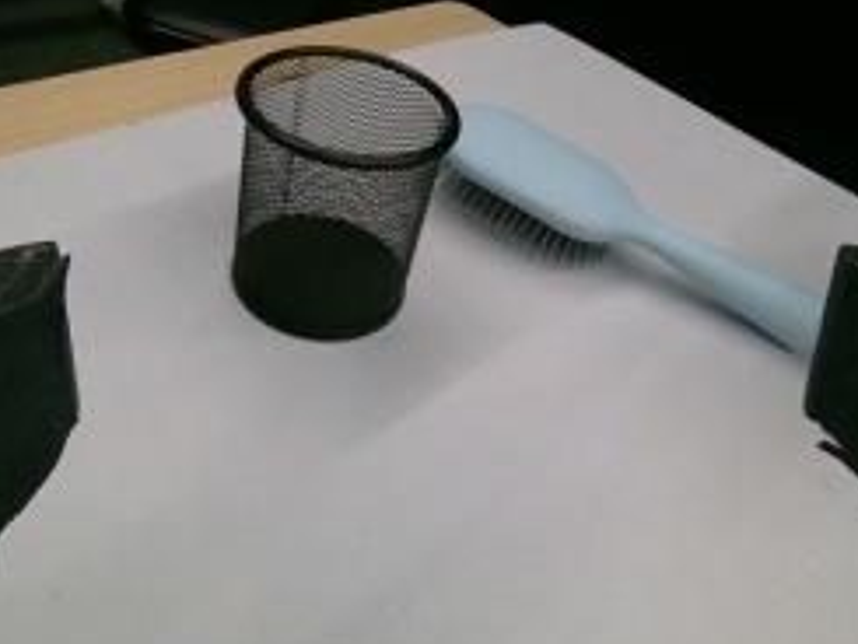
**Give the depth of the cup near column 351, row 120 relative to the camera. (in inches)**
I'd estimate 13.9 inches.

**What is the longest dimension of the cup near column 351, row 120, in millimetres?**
Roughly 127 millimetres at its longest.

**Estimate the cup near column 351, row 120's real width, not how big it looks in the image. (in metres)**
That'd be about 0.077 metres.

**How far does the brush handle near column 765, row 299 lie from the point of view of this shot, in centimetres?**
Depth: 38.2 centimetres.

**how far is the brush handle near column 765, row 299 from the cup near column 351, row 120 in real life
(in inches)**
About 8.9 inches, straight-line.

